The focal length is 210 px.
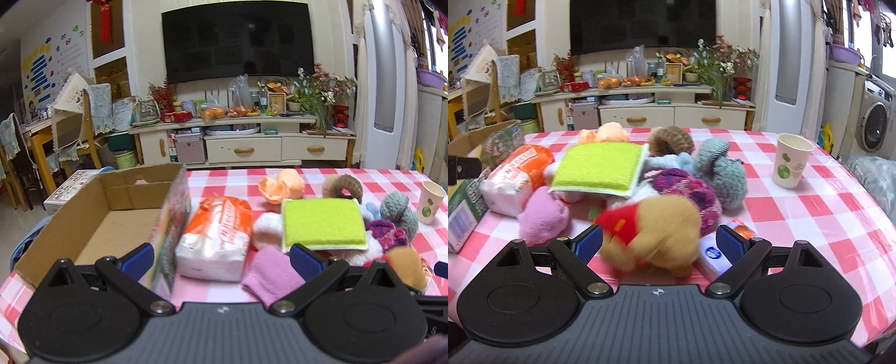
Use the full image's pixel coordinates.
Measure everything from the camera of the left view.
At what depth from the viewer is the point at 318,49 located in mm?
1241

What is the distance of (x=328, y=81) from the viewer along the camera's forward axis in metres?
1.303

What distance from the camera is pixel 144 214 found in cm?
42.7

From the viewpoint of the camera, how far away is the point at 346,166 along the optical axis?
1.417 meters

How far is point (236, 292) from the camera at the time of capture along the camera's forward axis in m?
0.254

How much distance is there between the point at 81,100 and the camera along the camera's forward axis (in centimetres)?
120.2

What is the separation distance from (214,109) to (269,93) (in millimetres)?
428

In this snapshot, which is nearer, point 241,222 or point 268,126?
point 241,222

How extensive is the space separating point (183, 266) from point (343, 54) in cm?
190.6

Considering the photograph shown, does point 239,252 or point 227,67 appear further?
point 227,67

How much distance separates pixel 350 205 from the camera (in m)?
0.264

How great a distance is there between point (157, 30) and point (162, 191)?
167.0 cm

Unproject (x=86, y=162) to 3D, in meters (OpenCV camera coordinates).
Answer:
(-1.459, -0.366, 1.886)

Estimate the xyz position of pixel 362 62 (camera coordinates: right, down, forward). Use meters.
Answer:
(1.000, -0.962, 1.013)

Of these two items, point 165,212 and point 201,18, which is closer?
point 165,212

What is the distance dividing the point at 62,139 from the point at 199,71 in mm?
1242

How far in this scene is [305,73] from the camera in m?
1.302
